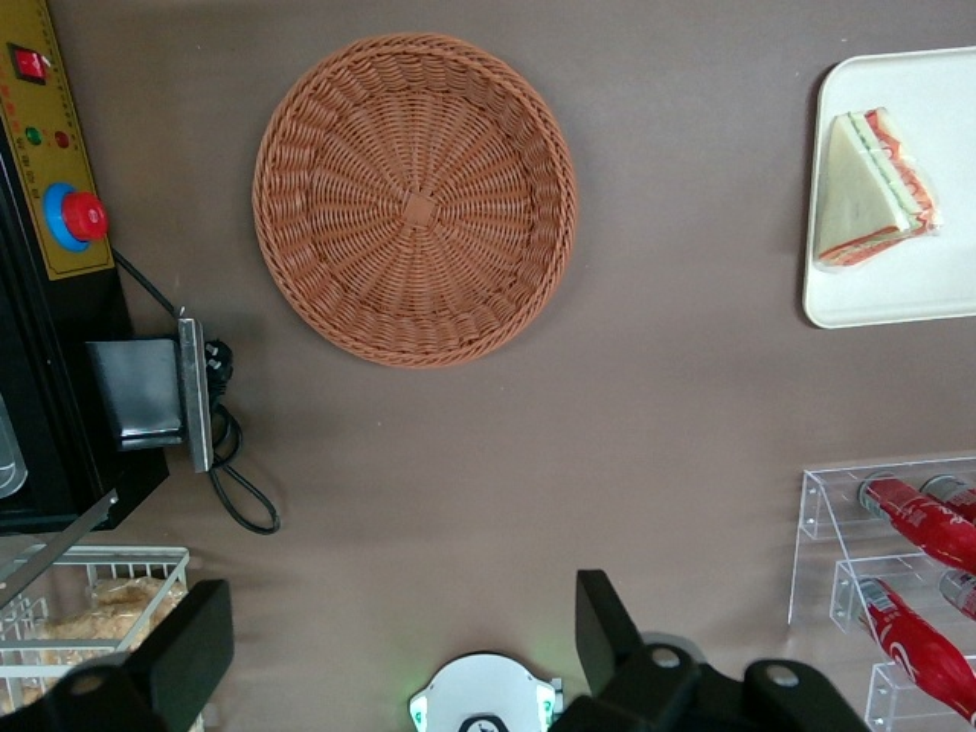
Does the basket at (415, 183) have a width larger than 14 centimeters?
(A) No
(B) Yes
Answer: (B)
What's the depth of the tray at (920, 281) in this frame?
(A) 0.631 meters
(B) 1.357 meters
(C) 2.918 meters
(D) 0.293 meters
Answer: (A)
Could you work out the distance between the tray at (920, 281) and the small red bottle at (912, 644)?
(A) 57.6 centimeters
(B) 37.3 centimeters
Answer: (B)
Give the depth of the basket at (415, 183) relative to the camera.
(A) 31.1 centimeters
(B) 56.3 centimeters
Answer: (B)
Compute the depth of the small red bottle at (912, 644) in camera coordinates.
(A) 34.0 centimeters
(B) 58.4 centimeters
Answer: (B)
